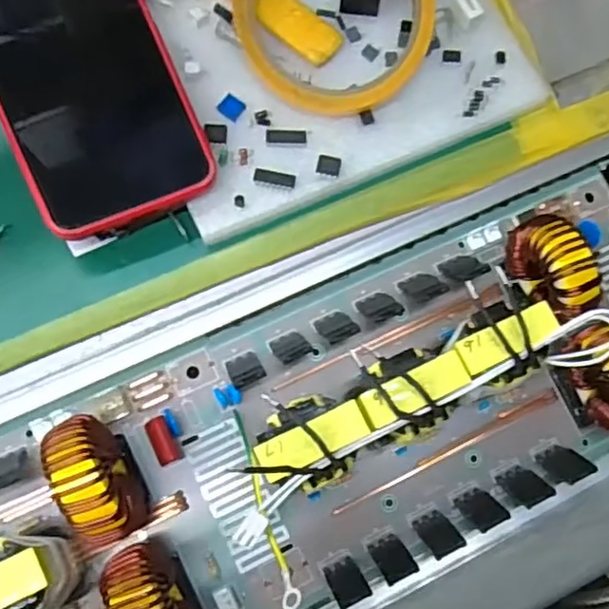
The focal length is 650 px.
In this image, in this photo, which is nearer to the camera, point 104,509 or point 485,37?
point 104,509

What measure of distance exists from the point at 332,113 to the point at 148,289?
11.9 centimetres

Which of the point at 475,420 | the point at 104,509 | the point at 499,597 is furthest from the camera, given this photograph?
the point at 475,420

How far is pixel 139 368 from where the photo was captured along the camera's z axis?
1.015 ft

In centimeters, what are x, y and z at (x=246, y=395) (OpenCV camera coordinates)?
(-2.7, 4.4, 31.2)

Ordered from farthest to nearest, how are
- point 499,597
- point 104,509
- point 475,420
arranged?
point 475,420 > point 499,597 > point 104,509

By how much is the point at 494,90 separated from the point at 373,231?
9.1 cm

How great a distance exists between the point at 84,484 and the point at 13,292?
10.3 centimetres

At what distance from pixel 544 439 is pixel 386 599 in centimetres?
10.9

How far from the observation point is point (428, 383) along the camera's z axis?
0.26 m

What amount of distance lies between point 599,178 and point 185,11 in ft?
0.74

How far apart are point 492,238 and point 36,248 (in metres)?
0.22

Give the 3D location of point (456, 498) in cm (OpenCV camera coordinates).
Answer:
(7.3, 9.3, 30.1)

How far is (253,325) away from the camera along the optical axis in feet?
1.04

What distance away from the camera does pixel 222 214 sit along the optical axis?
0.31m

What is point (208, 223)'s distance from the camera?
305 millimetres

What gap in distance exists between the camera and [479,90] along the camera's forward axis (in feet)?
1.07

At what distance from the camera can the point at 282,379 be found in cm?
31.2

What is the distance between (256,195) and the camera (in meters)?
0.31

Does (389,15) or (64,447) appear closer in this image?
(64,447)

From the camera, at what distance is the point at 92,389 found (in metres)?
0.30

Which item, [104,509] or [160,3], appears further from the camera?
[160,3]

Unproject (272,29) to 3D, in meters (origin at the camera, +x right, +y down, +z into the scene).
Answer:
(-0.015, -0.131, 0.328)
